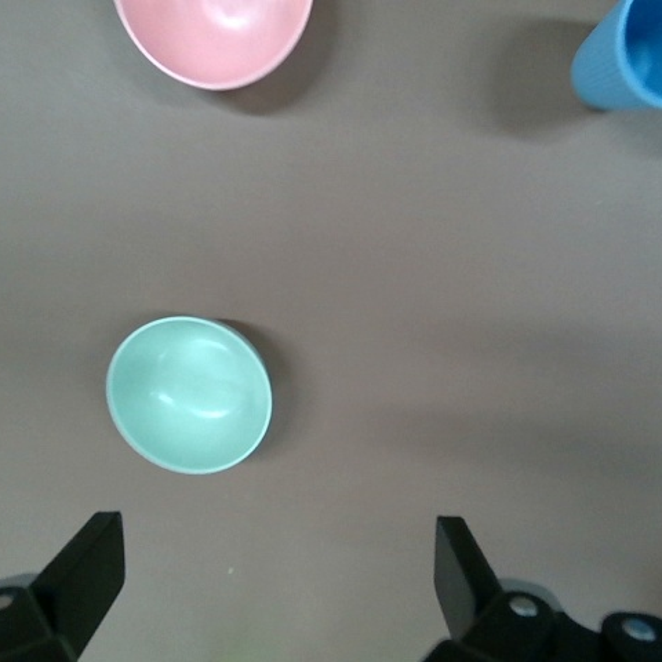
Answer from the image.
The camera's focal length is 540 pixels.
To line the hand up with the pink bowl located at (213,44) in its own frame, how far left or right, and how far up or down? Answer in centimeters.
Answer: 6.6 cm left, then 24.5 cm up.
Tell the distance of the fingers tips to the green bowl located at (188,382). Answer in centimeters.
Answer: Around 32.9 cm.
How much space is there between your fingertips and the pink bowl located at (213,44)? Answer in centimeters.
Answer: Around 36.4 cm.
